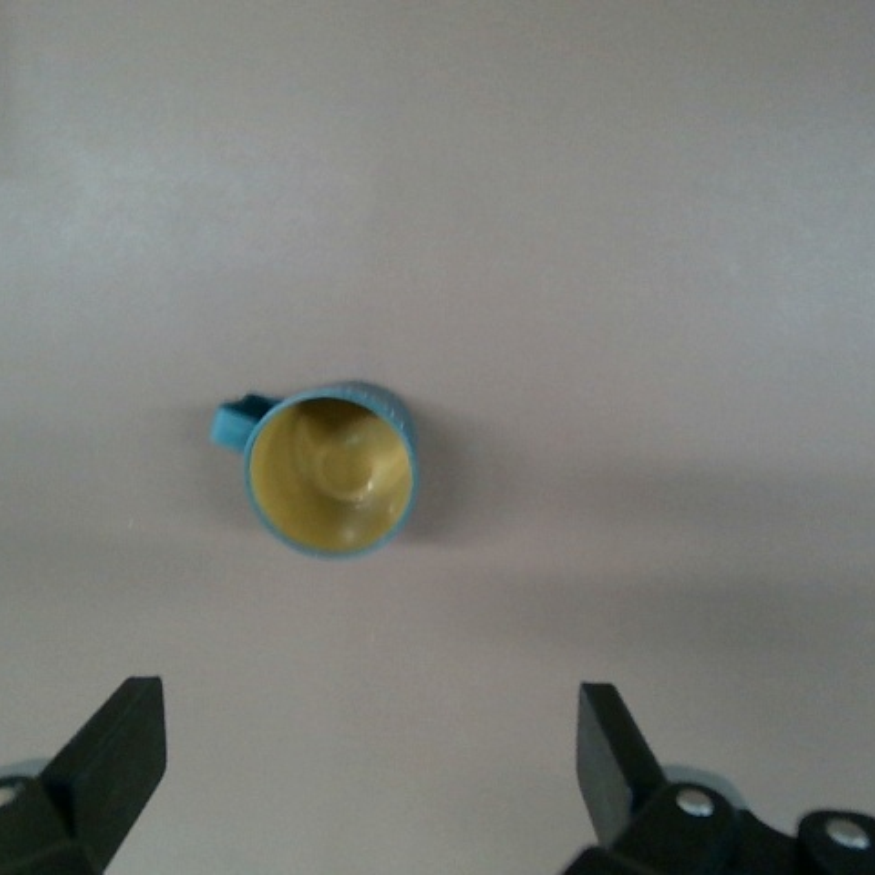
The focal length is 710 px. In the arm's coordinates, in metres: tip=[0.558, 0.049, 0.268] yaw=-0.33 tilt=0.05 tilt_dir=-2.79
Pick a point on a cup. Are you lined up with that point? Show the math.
Cup: at (332, 469)
Going straight down, the gripper lands at: (418, 472)
Gap right in the picture: about -0.053 m
Gap up in the picture: about 0.003 m
Picture right, in the arm's axes = (cos(yaw), sin(yaw)) = (cos(-0.33), sin(-0.33)) = (0.946, -0.324)
Picture up, in the arm's axes = (-sin(yaw), cos(yaw)) = (0.324, 0.946)
Move = gap right * picture right + gap up * picture up = -0.053 * (0.946, -0.324) + 0.003 * (0.324, 0.946) = (-0.049, 0.020) m
New position = tip + move = (0.558, 0.049) + (-0.049, 0.020) = (0.509, 0.069) m
Length of the move = sqrt((-0.049)^2 + 0.020^2) = 0.053 m
Lined up (within 0.02 m)? 0.053 >= 0.02, so no
